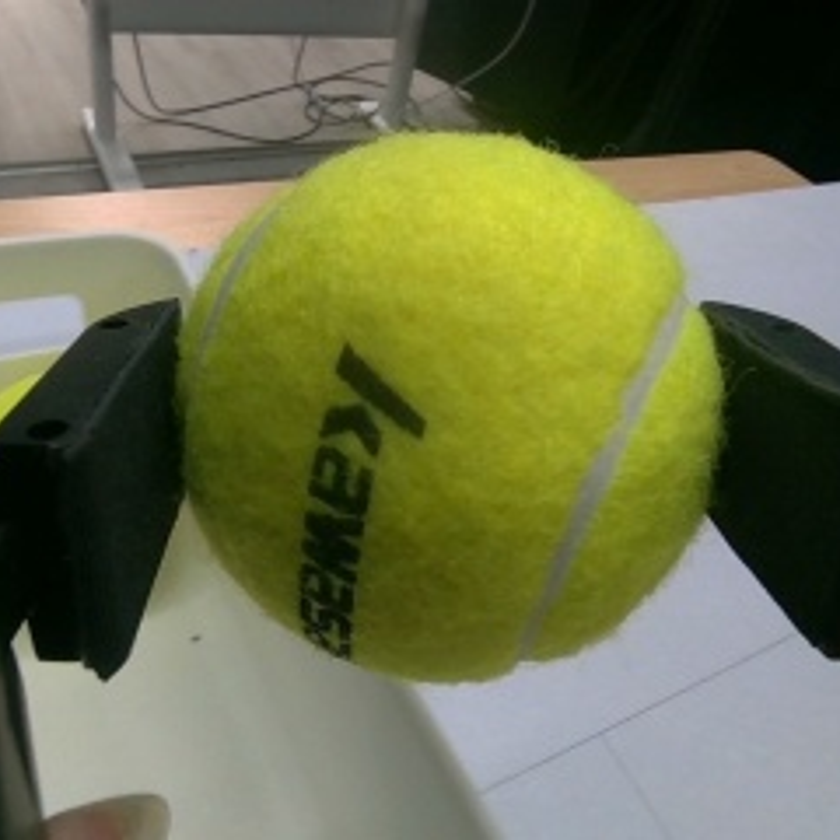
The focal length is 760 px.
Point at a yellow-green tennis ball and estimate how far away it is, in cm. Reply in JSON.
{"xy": [453, 383], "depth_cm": 7.6}
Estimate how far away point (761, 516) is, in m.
0.093
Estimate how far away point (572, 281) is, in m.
0.078
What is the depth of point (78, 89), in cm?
199.7
